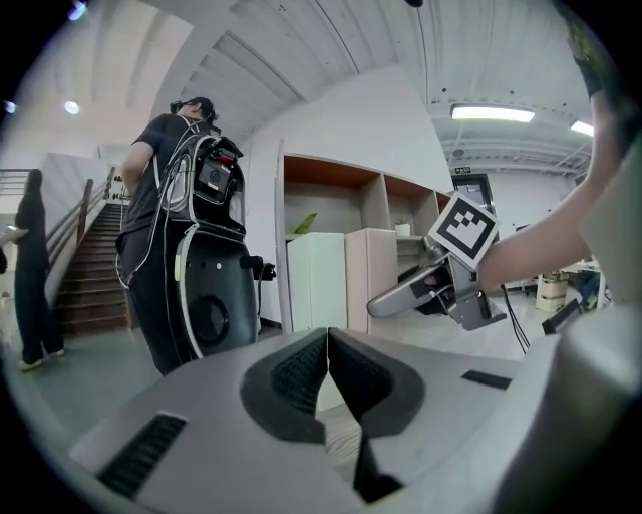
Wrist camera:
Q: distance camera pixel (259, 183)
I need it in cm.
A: The depth is 156.5 centimeters.
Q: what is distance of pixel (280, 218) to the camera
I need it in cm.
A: Somewhere near 32.4 centimeters.
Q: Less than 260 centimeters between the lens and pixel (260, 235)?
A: Yes
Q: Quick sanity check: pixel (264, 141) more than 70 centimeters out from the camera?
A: Yes
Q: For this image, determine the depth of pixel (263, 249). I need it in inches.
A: The camera is 59.5 inches from pixel (263, 249).
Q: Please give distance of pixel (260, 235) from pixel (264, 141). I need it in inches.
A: Straight line: 48.2 inches.
